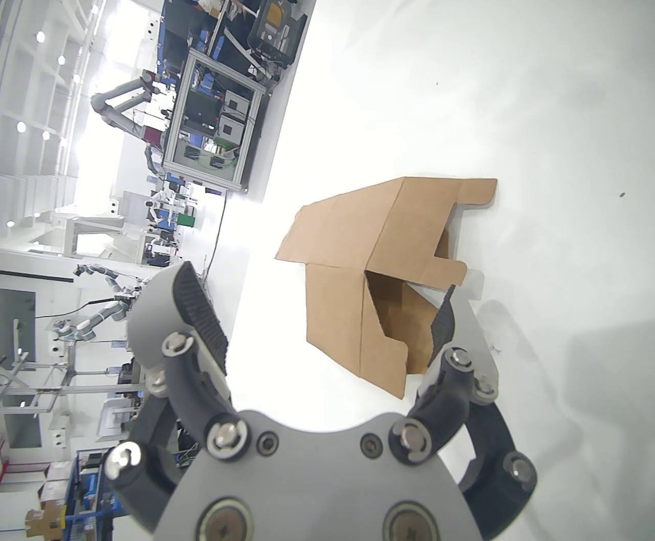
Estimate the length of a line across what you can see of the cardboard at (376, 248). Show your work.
Real size ≈ 15.5 cm
Opposite edges: (332, 357), (407, 176)
Apparent size = √((407 − 332)² + (357 − 176)²) = 196 px
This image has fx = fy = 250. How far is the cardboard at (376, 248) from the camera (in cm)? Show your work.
Distance = focal length × real size ÷ apparent size = 250 × 15.5 ÷ 196 = 19.8 cm
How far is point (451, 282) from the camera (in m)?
0.137
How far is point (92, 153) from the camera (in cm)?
609.4
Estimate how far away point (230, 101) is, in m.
2.608
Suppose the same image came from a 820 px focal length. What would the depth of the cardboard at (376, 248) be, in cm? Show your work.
Distance = focal length × real size ÷ apparent size = 820 × 15.5 ÷ 196 = 64.8 cm
